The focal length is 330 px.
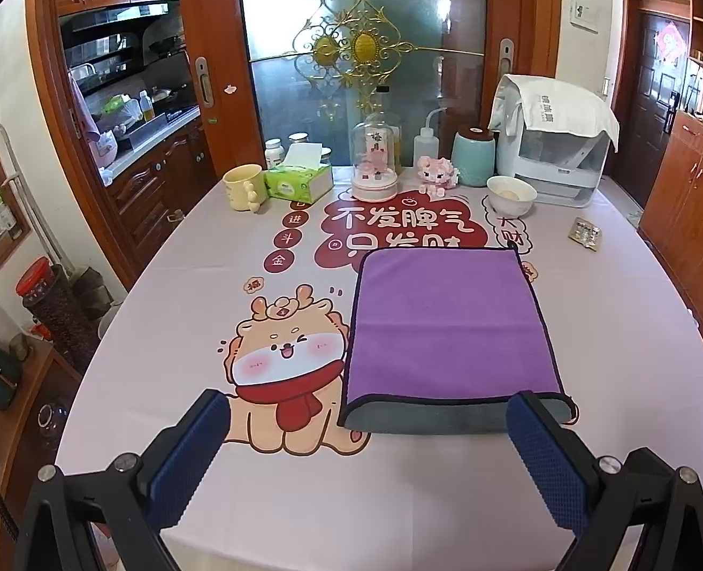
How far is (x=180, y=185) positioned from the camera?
1.727 m

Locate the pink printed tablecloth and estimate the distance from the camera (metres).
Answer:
(153, 376), 0.423 metres

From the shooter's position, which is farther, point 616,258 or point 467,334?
point 616,258

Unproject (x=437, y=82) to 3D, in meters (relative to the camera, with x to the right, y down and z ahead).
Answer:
(0.214, -0.523, 0.705)

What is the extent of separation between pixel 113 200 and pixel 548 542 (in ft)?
5.794

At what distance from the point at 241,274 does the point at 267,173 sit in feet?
0.935

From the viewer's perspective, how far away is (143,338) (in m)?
0.476

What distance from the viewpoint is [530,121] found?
540 mm

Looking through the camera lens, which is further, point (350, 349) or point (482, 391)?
point (350, 349)

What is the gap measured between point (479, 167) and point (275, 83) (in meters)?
0.579

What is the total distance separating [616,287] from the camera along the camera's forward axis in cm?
48.4

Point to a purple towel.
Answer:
(447, 322)

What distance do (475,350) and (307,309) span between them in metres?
0.255

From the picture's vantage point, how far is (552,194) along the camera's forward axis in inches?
26.65

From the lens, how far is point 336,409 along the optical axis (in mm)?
380

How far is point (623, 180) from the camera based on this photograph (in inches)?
92.07

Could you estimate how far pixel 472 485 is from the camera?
29.6 cm

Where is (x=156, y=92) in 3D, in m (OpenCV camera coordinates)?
(-1.283, -1.270, 1.601)

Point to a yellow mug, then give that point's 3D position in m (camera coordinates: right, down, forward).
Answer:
[245,186], at (-0.231, -0.216, 0.667)

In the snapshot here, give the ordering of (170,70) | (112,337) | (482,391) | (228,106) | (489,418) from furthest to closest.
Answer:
(170,70), (228,106), (112,337), (482,391), (489,418)
